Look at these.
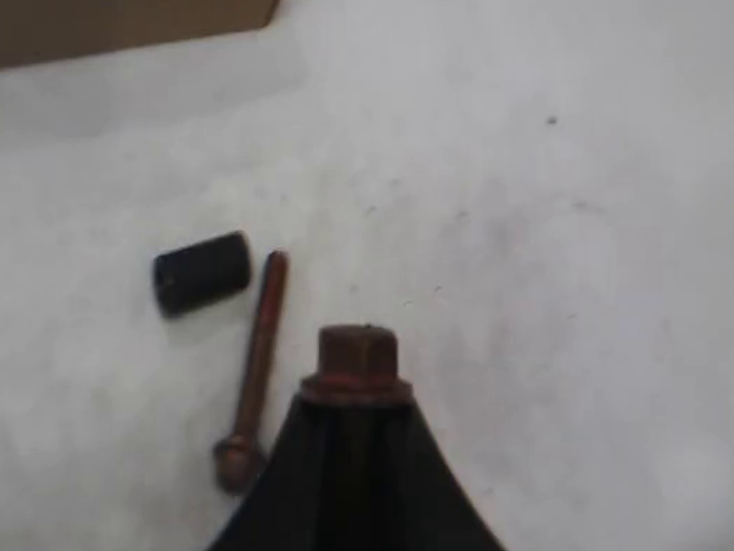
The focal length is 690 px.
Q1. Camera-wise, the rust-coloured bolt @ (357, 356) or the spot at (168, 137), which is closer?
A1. rust-coloured bolt @ (357, 356)

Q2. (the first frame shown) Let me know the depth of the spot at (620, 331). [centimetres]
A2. 28.2

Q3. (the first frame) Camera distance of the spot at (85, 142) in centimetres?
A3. 22.4

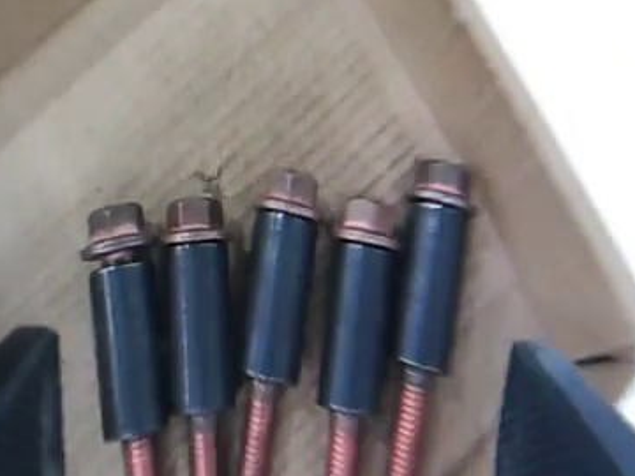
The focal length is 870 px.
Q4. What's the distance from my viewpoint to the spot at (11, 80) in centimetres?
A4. 22.1

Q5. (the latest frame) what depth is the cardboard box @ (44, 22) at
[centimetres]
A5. 21.6

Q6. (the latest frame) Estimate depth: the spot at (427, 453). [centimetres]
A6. 22.4

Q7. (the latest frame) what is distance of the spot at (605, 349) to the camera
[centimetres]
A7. 21.9

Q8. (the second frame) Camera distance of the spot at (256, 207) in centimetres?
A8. 21.9

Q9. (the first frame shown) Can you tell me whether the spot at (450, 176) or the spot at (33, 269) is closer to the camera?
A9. spot at (33, 269)

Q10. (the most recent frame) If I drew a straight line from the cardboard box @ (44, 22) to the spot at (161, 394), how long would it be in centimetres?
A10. 9.8

